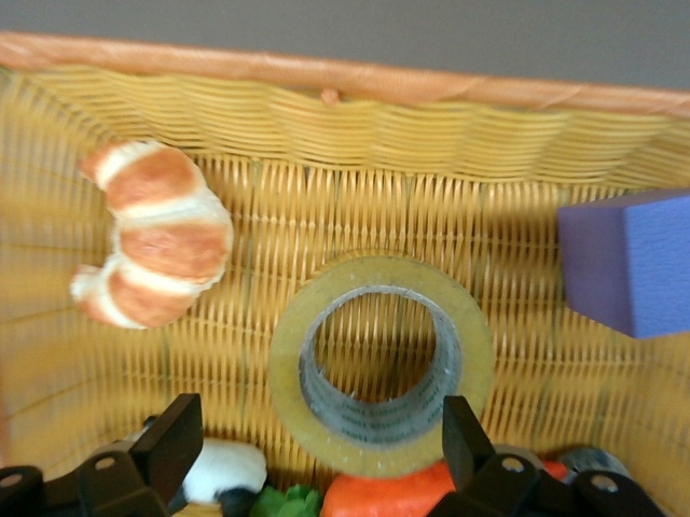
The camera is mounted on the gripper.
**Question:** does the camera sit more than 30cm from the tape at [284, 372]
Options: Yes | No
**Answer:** No

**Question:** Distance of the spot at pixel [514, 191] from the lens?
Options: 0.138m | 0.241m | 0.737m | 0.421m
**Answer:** 0.241m

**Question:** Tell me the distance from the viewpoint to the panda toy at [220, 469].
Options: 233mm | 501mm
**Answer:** 233mm

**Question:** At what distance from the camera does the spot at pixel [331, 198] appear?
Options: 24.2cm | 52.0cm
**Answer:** 24.2cm

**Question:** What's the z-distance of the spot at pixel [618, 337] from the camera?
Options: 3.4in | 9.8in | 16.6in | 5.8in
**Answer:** 9.8in

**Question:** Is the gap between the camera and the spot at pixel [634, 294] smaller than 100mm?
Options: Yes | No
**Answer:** No

